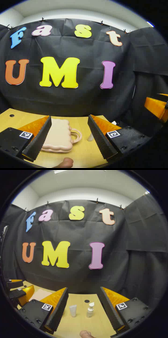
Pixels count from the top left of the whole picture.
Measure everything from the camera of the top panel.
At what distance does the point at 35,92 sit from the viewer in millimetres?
523

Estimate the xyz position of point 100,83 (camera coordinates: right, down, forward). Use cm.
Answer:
(14.3, -0.4, 65.0)

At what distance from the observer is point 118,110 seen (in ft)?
2.35

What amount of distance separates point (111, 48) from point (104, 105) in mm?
678

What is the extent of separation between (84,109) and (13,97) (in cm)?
71.7

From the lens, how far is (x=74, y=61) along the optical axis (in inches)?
23.03

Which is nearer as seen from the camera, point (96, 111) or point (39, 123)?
point (39, 123)

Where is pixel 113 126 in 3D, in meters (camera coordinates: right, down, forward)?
(0.048, 0.072, 0.089)

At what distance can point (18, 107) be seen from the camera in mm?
484

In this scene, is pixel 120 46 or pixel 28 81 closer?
pixel 28 81

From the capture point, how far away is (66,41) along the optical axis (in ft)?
1.83

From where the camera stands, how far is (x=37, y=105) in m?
0.54

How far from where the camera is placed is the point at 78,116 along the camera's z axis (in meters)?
0.66

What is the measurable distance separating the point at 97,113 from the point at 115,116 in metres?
0.25

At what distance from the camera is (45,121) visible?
99 millimetres

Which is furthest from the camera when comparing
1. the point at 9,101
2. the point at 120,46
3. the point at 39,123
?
the point at 120,46

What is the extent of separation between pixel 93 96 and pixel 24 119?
658 millimetres
